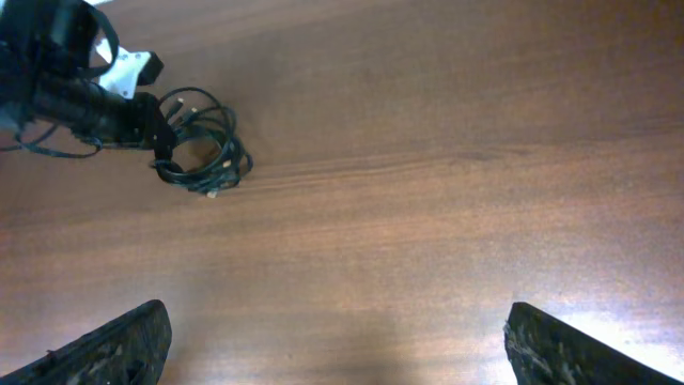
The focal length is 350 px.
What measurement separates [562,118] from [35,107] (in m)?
0.593

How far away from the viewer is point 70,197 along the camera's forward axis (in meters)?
0.591

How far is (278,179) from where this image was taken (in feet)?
1.705

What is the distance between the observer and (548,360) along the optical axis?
0.076 meters

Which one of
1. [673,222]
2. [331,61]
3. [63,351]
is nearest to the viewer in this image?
[63,351]

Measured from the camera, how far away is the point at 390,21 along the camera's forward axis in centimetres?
53.6

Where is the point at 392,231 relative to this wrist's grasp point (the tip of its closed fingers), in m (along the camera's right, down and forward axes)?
(0.073, 0.020, 0.376)

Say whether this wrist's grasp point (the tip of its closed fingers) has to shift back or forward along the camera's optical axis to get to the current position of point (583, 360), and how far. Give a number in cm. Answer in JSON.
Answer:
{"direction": "back", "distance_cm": 2.9}

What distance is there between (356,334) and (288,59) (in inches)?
16.81

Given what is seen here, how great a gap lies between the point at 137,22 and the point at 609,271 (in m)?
0.842

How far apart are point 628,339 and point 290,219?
0.437 meters

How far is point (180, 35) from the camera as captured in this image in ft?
2.012

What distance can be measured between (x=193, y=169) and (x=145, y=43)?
273 mm

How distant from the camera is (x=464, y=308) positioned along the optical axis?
1.424 feet

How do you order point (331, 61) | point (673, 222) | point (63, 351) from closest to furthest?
point (63, 351)
point (673, 222)
point (331, 61)

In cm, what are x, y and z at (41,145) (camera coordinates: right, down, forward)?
(-54.0, -8.2, 62.3)

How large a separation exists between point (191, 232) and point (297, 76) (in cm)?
29.3

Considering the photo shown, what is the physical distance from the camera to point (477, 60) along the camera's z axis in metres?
0.495

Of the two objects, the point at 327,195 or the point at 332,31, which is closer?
the point at 327,195

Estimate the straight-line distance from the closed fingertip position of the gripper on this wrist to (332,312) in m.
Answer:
0.392

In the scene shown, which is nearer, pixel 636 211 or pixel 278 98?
pixel 636 211

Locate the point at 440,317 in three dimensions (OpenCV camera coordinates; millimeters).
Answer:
(129, 159, 437)

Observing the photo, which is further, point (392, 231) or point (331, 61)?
point (331, 61)

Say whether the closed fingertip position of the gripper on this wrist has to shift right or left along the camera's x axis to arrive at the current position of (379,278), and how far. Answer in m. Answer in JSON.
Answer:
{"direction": "right", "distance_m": 0.055}

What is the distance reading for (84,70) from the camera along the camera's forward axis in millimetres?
354

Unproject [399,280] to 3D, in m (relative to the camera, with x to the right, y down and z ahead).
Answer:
(0.079, 0.118, 0.456)

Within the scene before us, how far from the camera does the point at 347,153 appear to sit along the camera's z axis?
506 millimetres
